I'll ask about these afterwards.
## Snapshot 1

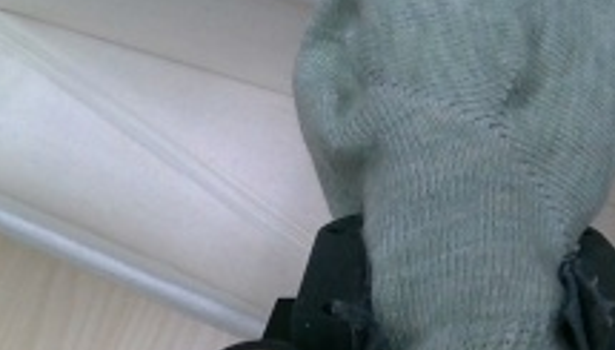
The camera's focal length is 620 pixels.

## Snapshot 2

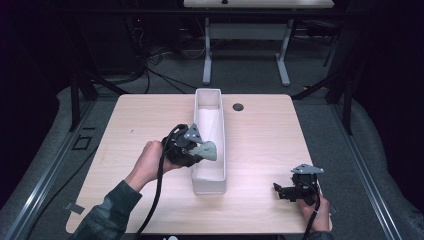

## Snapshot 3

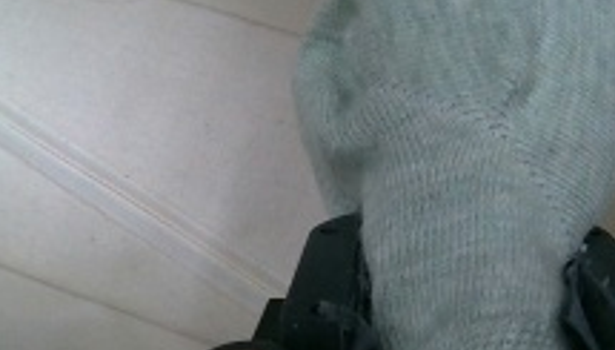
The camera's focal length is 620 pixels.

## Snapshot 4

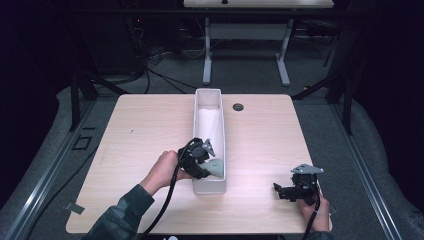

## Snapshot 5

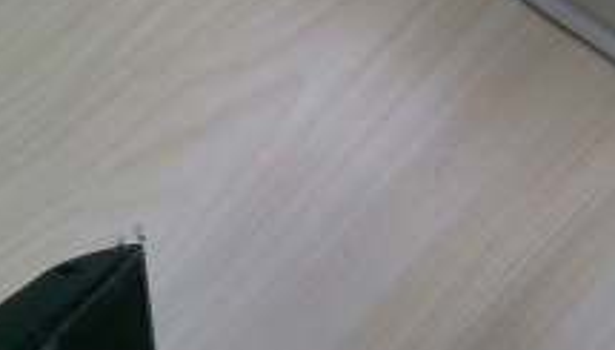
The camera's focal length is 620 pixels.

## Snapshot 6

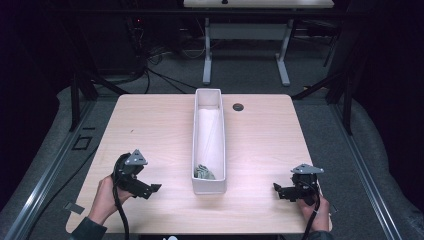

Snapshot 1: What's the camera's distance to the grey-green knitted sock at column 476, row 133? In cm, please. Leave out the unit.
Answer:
9.3
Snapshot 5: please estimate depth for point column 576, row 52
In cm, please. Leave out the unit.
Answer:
21.1
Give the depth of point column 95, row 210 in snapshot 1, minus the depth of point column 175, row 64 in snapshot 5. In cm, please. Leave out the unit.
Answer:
7.9
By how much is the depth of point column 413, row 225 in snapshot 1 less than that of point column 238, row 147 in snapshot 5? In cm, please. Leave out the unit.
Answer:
12.7
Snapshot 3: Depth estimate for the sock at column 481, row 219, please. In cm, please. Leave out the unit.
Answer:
8.5
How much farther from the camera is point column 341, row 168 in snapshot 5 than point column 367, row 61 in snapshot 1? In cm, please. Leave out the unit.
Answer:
10.3
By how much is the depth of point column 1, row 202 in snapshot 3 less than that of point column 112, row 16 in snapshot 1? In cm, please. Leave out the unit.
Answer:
10.1
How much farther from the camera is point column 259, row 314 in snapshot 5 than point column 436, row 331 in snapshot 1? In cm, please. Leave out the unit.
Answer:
11.2
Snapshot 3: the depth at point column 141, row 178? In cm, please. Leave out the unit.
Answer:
20.3
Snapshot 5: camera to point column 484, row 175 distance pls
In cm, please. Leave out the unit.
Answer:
19.7
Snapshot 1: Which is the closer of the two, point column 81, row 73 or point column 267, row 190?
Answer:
point column 267, row 190
